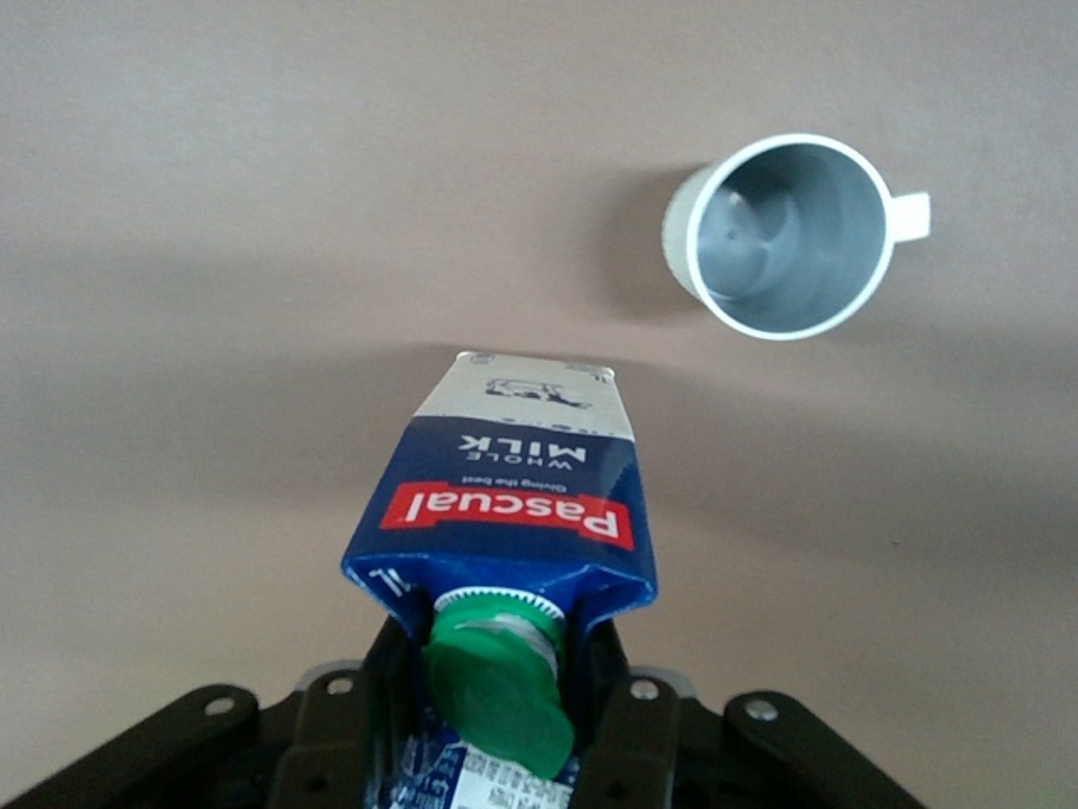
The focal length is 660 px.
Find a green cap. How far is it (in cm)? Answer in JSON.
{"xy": [501, 688], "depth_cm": 12.5}
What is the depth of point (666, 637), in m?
0.434
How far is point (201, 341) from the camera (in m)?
0.385
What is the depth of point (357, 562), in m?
0.133
